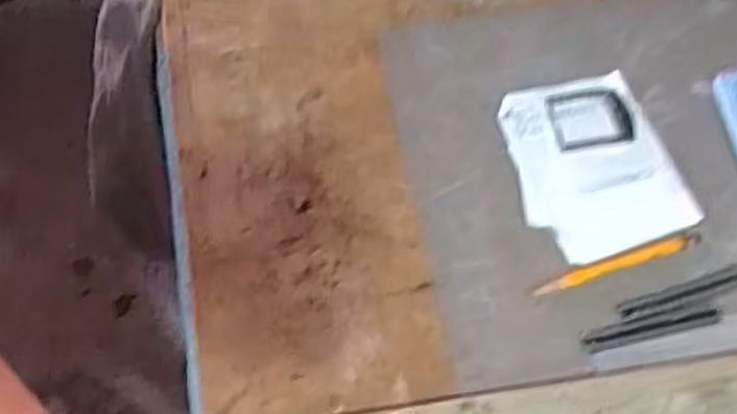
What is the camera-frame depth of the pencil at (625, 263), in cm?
54.3
